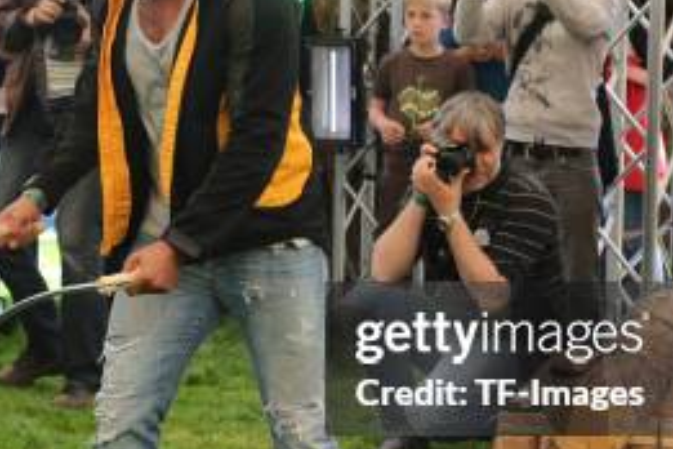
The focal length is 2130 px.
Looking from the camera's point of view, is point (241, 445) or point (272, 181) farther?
point (241, 445)

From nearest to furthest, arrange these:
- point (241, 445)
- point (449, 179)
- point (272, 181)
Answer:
point (272, 181) < point (449, 179) < point (241, 445)

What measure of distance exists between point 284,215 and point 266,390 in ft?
1.39

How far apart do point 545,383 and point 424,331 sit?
32 centimetres

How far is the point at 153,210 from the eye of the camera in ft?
16.9

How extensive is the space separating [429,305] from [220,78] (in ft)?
2.60

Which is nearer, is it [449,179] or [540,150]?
[449,179]

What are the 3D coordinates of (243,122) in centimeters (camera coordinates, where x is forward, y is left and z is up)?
(488, 21, 23)

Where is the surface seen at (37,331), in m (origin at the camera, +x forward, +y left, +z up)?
(8.88, 1.25, -0.45)

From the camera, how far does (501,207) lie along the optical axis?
6652mm

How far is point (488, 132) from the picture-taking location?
6.62 meters

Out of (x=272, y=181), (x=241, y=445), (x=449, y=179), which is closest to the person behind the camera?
(x=272, y=181)

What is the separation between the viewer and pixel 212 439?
7.87 m

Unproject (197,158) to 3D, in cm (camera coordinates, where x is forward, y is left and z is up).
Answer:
(498, 32, 15)

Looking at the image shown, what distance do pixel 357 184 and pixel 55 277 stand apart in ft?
7.95

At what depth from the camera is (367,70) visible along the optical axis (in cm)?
1124

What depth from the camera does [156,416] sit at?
16.6ft

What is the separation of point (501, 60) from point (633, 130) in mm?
1775

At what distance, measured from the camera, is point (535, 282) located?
21.2 feet

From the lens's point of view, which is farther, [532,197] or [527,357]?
[532,197]

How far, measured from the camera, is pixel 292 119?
5.04 m

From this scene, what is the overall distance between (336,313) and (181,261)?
63 centimetres

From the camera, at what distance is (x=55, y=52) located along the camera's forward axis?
8422 mm
